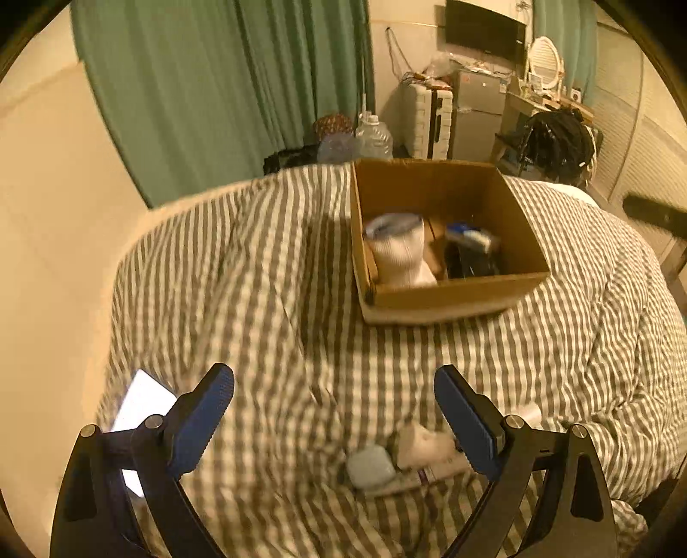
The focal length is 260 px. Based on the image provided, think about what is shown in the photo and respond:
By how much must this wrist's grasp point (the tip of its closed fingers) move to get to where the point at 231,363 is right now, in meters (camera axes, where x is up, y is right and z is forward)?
(-0.027, -0.090, 0.089)

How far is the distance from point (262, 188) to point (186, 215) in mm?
171

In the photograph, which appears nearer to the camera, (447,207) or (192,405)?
(192,405)

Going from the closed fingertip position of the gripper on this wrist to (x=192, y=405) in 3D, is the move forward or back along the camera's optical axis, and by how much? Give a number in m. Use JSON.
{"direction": "back", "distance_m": 0.056}

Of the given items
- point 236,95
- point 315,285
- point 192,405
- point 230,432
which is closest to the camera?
point 192,405

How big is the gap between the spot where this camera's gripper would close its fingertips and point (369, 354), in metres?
0.183

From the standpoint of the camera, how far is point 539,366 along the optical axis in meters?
0.259

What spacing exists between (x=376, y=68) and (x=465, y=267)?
205.0cm

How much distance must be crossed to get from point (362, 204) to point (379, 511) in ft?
1.256

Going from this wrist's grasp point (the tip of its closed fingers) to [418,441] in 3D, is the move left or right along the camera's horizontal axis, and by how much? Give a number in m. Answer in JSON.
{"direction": "right", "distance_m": 0.083}

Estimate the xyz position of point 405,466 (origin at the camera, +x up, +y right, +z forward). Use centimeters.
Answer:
(-17.7, 7.4, 22.2)

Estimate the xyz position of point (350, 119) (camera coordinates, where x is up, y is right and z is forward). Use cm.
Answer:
(147.1, 14.3, 187.9)

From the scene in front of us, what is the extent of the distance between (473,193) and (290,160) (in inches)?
74.15

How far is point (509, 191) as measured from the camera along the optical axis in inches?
11.07

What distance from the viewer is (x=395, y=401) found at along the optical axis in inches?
10.84

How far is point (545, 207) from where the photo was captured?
38.2cm

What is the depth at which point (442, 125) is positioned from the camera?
1.430 meters

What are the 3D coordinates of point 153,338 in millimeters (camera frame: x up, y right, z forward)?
(-60, -243, 294)

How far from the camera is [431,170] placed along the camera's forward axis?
0.316 m

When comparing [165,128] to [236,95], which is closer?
[165,128]

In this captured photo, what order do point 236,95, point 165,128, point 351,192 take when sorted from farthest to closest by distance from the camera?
point 236,95 → point 165,128 → point 351,192

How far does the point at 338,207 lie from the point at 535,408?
1.311ft

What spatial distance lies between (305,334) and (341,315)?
51mm

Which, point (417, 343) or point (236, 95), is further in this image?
point (236, 95)

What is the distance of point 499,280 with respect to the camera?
222mm

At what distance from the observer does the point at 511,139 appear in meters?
1.081

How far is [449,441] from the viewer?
21.8 centimetres
